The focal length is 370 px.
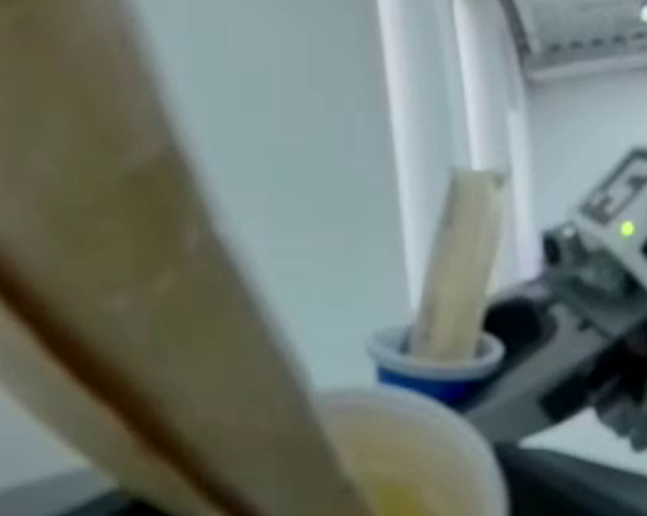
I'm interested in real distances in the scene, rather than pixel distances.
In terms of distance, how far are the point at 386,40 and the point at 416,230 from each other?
0.616 m

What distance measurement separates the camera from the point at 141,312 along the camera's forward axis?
3.9 centimetres

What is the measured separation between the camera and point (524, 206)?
250.8 cm

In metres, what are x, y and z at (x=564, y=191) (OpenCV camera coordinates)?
(2.390, -0.681, 3.250)

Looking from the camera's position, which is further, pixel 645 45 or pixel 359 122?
pixel 645 45

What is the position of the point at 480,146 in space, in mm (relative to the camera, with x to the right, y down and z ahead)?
(799, -578, 1769)

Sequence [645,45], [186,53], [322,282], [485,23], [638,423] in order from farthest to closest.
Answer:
[645,45] > [485,23] > [322,282] > [186,53] > [638,423]

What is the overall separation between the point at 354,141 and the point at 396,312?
19.65 inches

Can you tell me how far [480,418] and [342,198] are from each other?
0.734 meters

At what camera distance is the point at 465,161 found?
1.080 metres

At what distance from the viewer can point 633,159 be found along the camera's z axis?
16.5 centimetres

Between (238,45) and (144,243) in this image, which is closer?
(144,243)

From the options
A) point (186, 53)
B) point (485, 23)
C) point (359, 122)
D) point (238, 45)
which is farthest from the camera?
point (485, 23)

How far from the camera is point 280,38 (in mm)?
696

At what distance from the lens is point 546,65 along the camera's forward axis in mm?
3035

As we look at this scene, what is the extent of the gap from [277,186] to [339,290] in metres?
0.283

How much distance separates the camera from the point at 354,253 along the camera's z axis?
0.893 meters

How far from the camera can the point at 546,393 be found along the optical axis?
0.477ft

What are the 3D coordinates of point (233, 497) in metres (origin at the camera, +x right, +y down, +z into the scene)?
(-0.014, 0.037, 0.050)

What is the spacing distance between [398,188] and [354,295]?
0.395 meters

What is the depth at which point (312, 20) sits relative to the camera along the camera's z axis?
78.0cm

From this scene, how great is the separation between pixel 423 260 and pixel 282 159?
1.992 ft

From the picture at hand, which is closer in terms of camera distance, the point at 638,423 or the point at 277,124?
the point at 638,423
